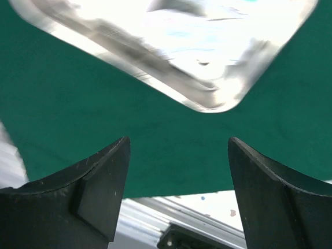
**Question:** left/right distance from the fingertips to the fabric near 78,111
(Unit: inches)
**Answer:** 5 in left, roughly.

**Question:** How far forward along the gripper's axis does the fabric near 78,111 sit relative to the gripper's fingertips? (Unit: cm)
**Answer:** Around 12 cm to go.

